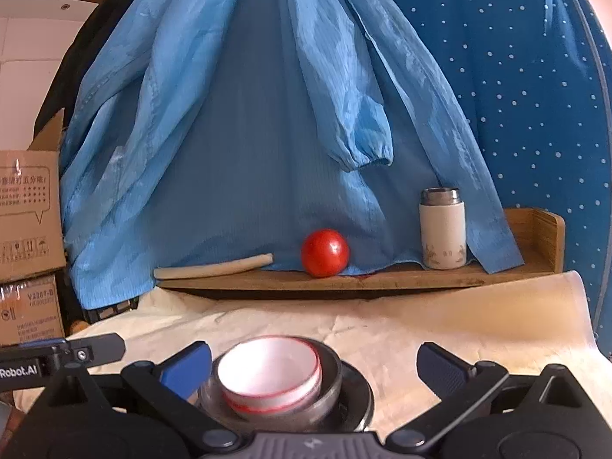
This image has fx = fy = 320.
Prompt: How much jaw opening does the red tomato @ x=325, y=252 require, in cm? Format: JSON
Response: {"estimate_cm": 7.2}

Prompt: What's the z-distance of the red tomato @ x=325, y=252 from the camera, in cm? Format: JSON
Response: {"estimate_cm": 45.4}

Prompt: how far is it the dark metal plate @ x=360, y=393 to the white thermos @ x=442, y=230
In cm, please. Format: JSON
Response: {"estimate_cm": 25.4}

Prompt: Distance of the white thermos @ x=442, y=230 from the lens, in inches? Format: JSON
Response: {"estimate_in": 16.0}

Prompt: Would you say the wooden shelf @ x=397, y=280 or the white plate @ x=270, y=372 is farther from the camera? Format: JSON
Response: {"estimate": "wooden shelf"}

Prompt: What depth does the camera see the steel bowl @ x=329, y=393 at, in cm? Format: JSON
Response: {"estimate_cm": 23.1}

